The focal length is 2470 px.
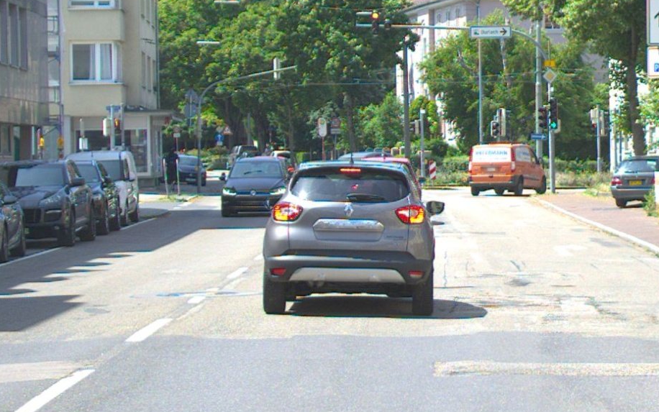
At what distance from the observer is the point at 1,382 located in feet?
58.2

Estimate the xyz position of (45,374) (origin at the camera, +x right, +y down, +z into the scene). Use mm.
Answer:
(-2052, 1215, 17935)

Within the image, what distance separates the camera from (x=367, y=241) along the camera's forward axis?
24.3 metres

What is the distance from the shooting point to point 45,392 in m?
16.7

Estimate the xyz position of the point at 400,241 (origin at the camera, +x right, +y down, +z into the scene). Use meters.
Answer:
(0.70, 0.36, 24.24)

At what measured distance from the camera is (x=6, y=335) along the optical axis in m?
22.6

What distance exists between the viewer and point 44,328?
23336mm

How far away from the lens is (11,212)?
1602 inches

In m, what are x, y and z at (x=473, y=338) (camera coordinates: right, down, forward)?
(1.28, 1.16, 21.75)

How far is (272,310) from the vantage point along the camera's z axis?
25147mm

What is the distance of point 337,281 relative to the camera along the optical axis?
24.4 meters

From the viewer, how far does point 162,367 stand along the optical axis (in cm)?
1856
